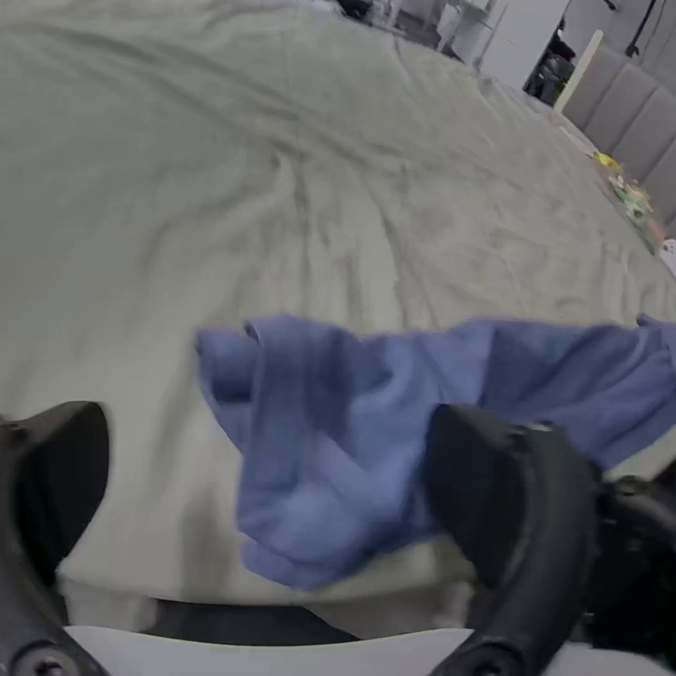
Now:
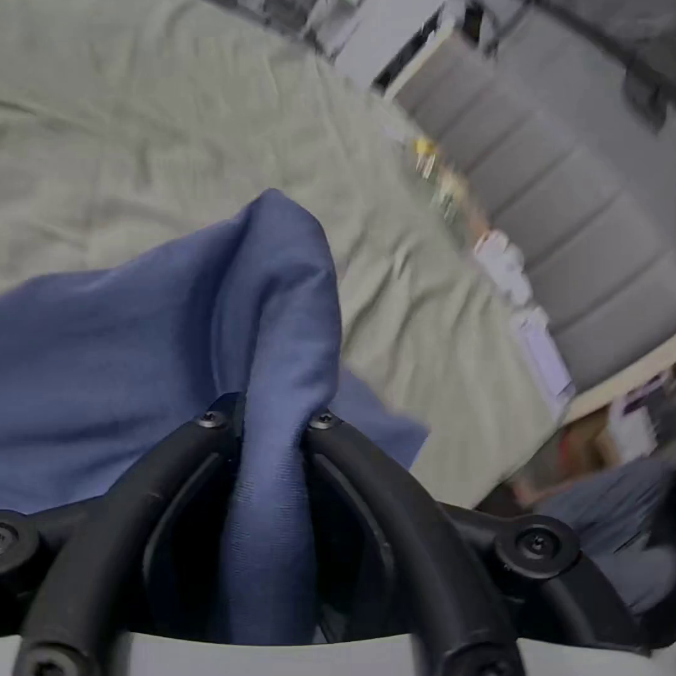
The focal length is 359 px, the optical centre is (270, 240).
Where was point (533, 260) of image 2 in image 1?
out of view
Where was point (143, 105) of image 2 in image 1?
[458, 149]
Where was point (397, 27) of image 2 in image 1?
[532, 31]
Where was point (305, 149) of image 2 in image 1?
[549, 177]
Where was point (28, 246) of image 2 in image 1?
[478, 263]
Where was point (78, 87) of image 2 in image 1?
[415, 135]
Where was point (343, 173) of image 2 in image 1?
[574, 194]
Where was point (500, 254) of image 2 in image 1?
out of view
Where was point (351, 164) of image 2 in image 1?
[574, 186]
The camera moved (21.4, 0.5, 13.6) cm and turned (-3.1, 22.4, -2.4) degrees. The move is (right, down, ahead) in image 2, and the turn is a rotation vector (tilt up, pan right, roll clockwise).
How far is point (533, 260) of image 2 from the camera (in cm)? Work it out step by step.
Same point in image 1: out of view, so can't triangulate
Depth by eye ≈ 68.7 cm
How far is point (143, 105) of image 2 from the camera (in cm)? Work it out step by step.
Same point in image 1: (458, 149)
Lens distortion: too large to triangulate
Depth by eye ≈ 35.6 cm
